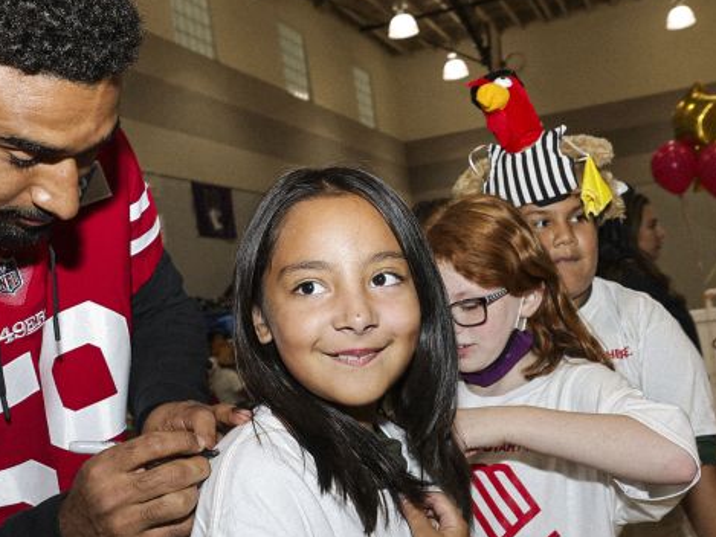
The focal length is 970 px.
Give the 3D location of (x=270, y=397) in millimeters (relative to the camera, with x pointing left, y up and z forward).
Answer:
(115, -172, 1261)

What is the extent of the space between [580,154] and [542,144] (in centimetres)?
11

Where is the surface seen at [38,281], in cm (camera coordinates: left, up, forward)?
(46, -2, 139)

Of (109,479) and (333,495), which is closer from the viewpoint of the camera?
(109,479)

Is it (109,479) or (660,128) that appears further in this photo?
(660,128)

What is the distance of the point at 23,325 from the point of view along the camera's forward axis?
1.35 meters

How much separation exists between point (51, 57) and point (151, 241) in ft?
2.02

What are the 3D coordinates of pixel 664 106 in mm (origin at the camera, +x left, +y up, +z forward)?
(-5487, 2861, 17830)

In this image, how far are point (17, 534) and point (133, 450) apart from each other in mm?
192

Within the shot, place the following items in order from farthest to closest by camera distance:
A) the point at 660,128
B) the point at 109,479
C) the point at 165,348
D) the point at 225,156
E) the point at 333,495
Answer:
1. the point at 660,128
2. the point at 225,156
3. the point at 165,348
4. the point at 333,495
5. the point at 109,479

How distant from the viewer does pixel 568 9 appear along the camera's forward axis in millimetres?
18520

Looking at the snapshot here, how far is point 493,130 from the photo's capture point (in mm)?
2771

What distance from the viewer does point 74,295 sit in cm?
143

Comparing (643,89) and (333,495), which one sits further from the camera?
(643,89)

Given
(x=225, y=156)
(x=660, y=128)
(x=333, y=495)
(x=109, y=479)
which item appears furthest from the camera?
(x=660, y=128)

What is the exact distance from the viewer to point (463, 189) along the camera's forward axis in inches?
99.9

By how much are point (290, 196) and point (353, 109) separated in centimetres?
1672

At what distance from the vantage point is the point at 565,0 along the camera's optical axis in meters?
18.2

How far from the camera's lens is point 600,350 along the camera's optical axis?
180cm

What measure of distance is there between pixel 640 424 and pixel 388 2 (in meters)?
16.5

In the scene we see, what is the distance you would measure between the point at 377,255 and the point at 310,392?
0.66 feet

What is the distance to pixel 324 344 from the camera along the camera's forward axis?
1.24 metres

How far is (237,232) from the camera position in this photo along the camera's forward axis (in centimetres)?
1350
